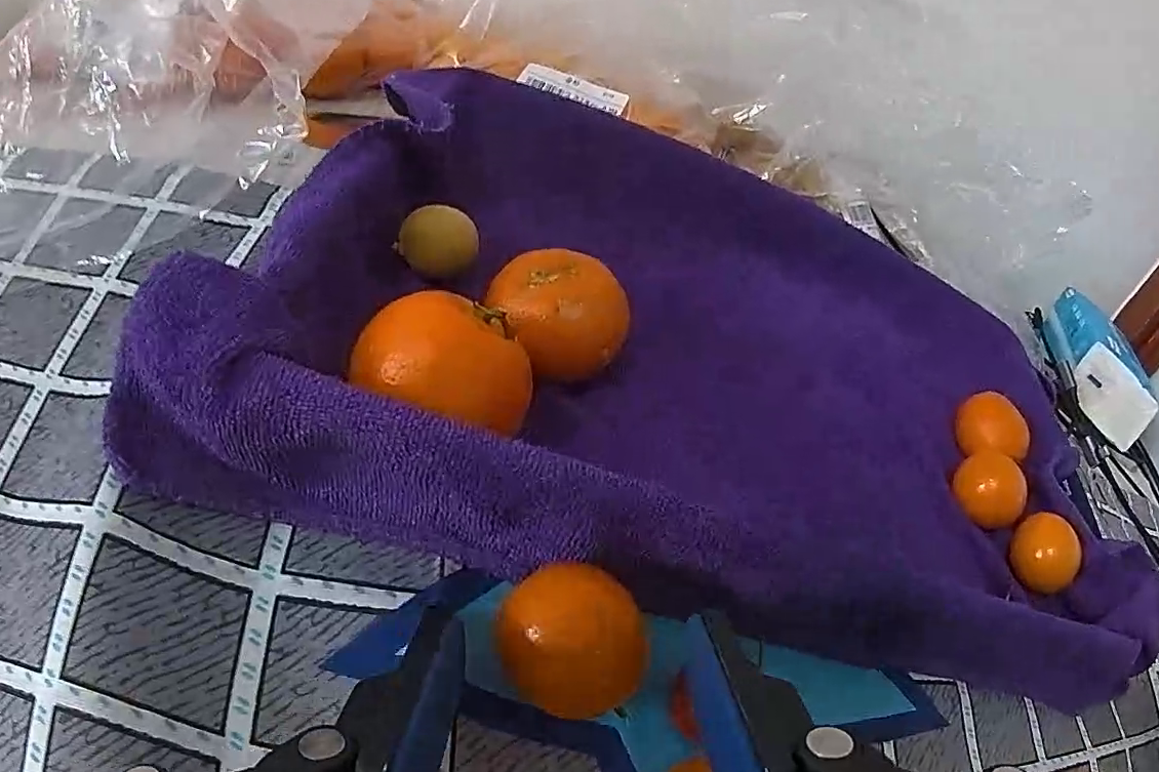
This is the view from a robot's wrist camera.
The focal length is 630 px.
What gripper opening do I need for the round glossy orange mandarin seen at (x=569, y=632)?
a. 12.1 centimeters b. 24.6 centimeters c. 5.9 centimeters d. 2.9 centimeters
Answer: d
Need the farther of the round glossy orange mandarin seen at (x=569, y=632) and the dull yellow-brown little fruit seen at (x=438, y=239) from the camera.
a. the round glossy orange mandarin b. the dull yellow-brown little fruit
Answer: b
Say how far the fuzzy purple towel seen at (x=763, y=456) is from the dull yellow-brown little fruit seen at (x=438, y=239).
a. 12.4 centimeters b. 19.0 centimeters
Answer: a
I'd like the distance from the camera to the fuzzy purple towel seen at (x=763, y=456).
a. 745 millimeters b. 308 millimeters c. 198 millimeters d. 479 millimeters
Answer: c
